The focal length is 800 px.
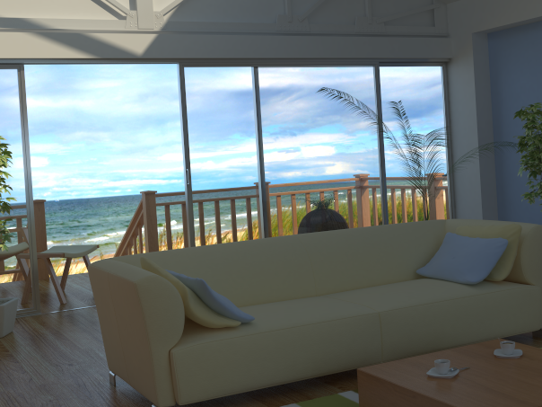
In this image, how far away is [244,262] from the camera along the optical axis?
14.4 feet

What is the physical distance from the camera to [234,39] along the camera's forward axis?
691 cm

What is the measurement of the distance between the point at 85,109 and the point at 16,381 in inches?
358

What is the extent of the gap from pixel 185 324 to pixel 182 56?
3.41 meters

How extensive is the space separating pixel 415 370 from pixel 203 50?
13.7 feet

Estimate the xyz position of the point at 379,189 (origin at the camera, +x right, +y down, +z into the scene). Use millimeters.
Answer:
(1049, -140, 7717)

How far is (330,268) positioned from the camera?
4577 millimetres

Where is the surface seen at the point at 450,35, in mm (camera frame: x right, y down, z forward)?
(1823, -1700, 7995)

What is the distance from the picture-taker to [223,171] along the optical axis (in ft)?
22.9

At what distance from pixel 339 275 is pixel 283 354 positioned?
39.1 inches

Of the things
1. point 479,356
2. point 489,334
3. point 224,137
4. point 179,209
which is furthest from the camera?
point 179,209

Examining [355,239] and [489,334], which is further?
[355,239]

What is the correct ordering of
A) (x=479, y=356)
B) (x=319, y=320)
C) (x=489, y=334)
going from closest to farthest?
(x=479, y=356)
(x=319, y=320)
(x=489, y=334)

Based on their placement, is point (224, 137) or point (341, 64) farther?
point (341, 64)

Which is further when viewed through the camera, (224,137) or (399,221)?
(399,221)

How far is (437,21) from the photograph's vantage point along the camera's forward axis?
796 centimetres

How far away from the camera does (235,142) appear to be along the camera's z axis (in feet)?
23.0

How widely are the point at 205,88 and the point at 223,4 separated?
0.78m

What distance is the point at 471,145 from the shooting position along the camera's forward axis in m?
7.87

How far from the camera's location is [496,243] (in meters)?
4.42

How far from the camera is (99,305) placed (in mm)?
4124

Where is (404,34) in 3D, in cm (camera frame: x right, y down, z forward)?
(131, -166, 775)

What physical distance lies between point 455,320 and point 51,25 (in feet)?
13.0
